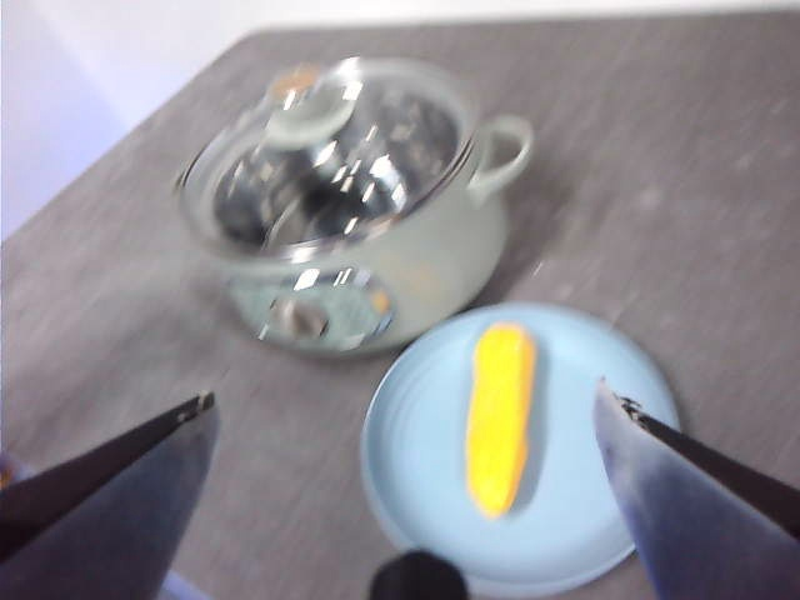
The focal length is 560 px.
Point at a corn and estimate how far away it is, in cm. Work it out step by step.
Position in the image: (499, 416)
Opposite edges: (490, 518), (507, 323)
Apparent span = sqrt((507 - 490)^2 + (518 - 323)^2) = 196 px
Actual span ≈ 13.0 cm
Depth = focal length * actual span / apparent span = 560 * 13.0 / 196 = 37.1 cm
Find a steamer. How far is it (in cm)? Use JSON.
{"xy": [376, 239], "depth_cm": 36.1}
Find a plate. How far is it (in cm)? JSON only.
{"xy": [419, 480], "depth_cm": 37.8}
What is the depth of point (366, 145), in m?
0.535
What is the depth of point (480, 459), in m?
0.345
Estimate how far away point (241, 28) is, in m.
1.024
